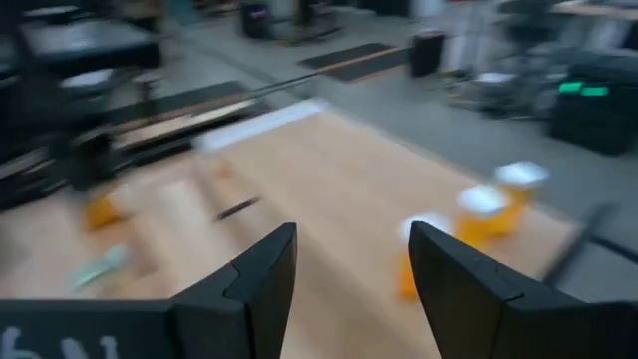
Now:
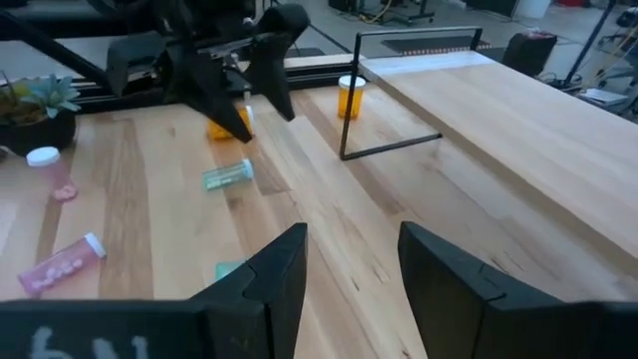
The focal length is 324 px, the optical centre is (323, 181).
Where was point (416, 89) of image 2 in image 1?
[243, 159]
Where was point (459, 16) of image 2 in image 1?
[367, 25]
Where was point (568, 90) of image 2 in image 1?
[463, 79]
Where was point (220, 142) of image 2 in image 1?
[98, 229]
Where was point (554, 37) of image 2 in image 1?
[443, 34]
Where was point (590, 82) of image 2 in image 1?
[483, 67]
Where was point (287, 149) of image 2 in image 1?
[166, 220]
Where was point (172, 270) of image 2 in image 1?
out of view
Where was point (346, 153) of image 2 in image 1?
[223, 211]
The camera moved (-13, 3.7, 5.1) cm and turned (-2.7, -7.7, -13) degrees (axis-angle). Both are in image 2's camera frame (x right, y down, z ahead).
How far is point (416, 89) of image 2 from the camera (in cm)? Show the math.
Same point in image 1: (243, 159)
Lens distortion: small
Corrected for the turn = (243, 159) rotated by (2.7, 7.7, 13) degrees = (296, 132)
Disparity in x = 296 - 416 = -120 px
Pixels from centre = 296 - 323 = -27 px
Depth = (focal length * move right - pixels from centre * move ahead) / disparity = (324 * (-13) - (-27) * 5.1) / (-120) = (-4212 - (-137.7)) / (-120) = -4074.3 / (-120) = 34.0 cm
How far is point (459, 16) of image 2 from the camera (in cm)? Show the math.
Same point in image 1: (367, 25)
Lens distortion: small
Corrected for the turn = (367, 25) rotated by (2.7, 7.7, 13) degrees = (452, 20)
Disparity in x = 452 - 459 = -7 px, too small to triangulate
Depth by eye ~ 464.5 cm
